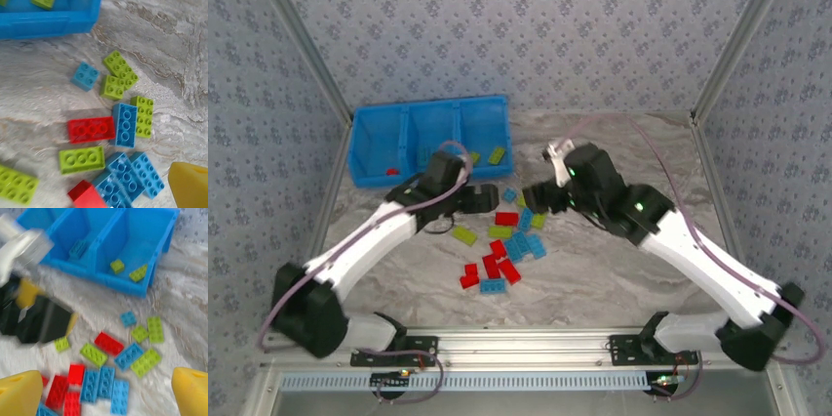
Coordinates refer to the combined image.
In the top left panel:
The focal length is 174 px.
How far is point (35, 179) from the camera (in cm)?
21.2
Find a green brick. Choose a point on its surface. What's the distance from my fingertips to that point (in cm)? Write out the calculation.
Where the fingertips would meet: at (82, 171), depth ≈ 9.3 cm
Green brick: at (82, 160), depth ≈ 24.3 cm
Forward = object depth − fingertip depth = 24.3 − 9.3 = 15.0 cm
Right of the fingertips ≈ 0.2 cm
Down from the fingertips ≈ 4.0 cm
Straight-line distance = √(forward² + right² + down²) = √(15.0² + 0.2² + 4.0²) = 15.5 cm
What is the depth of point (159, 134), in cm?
30.1
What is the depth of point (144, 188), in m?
0.250
